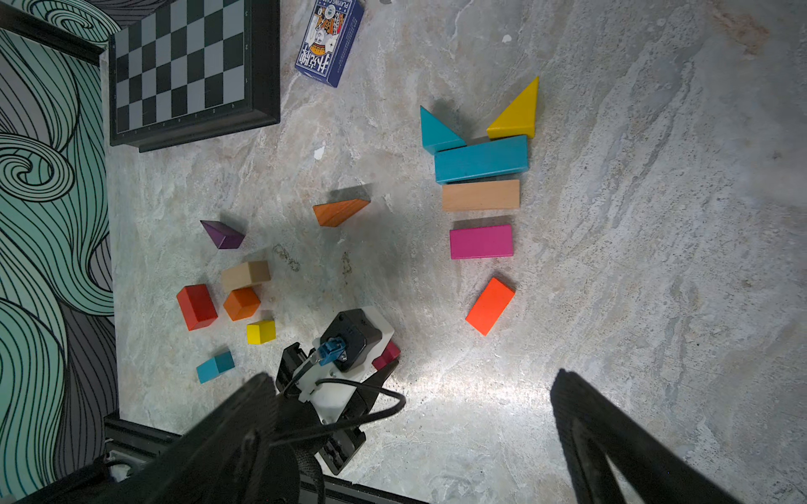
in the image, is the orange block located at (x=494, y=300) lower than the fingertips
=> No.
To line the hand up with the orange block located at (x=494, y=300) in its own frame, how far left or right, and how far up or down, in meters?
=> Move 0.080 meters to the right and 0.076 meters down.
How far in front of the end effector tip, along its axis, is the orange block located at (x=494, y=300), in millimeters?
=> 164 millimeters along the approach axis.
